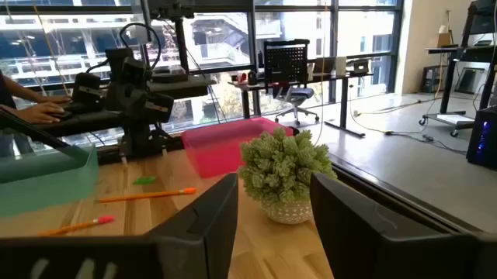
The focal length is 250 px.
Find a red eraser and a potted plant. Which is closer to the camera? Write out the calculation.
Red eraser: at (106, 219), depth: about 43.2 cm
Potted plant: at (282, 158), depth: about 35.7 cm
Compare the depths: 35.7 < 43.2
Answer: potted plant
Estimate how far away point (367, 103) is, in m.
4.58
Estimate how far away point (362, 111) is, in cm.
417.4
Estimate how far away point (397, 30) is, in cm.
458.2
